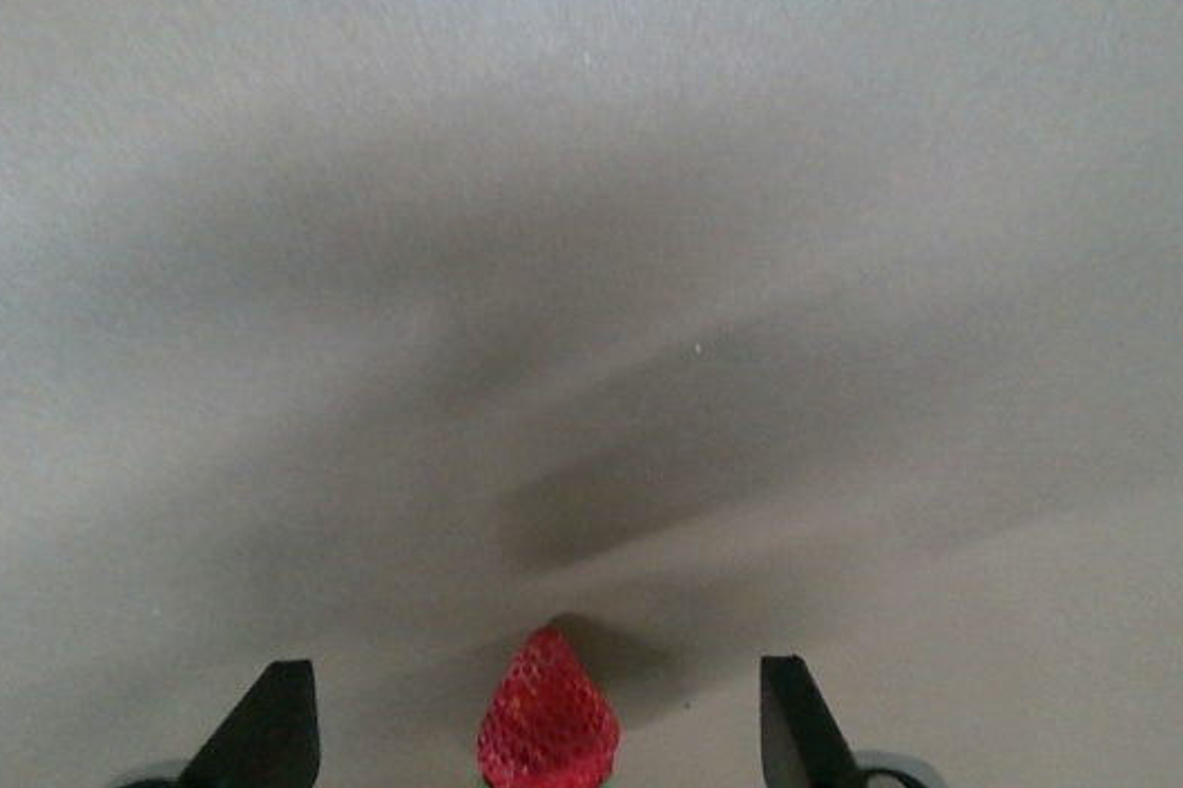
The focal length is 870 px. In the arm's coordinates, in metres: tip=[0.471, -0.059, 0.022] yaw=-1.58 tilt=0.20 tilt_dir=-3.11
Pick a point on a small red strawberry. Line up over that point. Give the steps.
Small red strawberry: pixel (550, 737)
Spot straight below the gripper: (545, 589)
Gap right in the picture ≈ 0.001 m
Gap up in the picture ≈ -0.026 m
Picture right, in the arm's axes = (cos(yaw), sin(yaw)) = (cos(-1.58), sin(-1.58)) = (-0.009, -1.000)
Picture up, in the arm's axes = (-sin(yaw), cos(yaw)) = (1.000, -0.009)
Move = gap right × picture right + gap up × picture up = 0.001 × (-0.009, -1.000) + (-0.026) × (1.000, -0.009) = (-0.026, -0.001) m
Target = tip + move = (0.471, -0.059) + (-0.026, -0.001) = (0.445, -0.060) m
Length of the move = √((-0.026)² + (-0.001)²) = 0.026 m
Lined up to begin with (within 0.02 m)? 0.026 ≥ 0.02, so no
